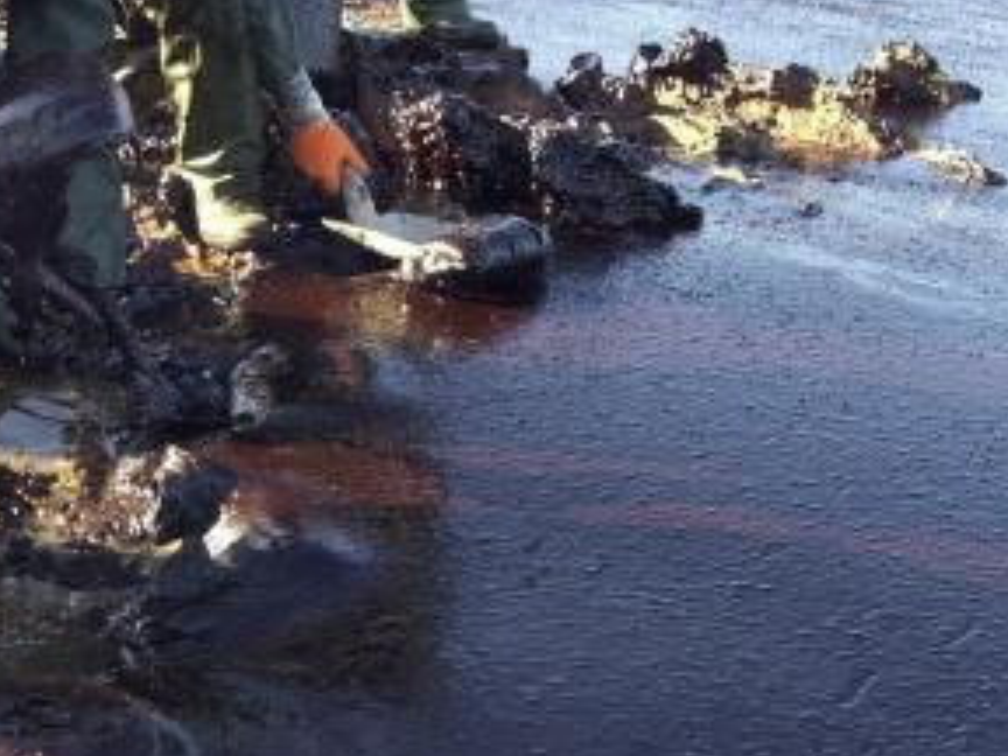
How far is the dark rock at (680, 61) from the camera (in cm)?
664.8
